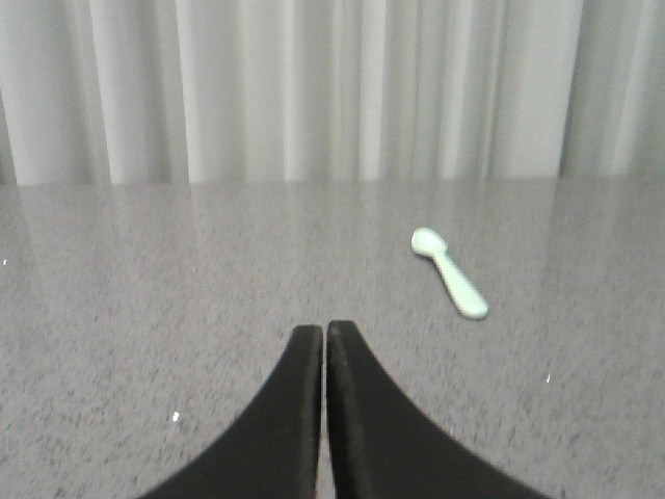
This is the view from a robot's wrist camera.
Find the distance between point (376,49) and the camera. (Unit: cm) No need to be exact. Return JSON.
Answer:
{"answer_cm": 73}
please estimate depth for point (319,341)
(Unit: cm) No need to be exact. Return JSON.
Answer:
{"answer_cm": 11}
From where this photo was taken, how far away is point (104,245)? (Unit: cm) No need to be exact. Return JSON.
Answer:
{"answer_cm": 55}
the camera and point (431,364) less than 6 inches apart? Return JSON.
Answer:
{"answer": false}
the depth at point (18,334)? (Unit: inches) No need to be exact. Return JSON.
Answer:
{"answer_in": 15}
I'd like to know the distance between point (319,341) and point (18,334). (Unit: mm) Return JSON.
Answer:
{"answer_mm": 361}
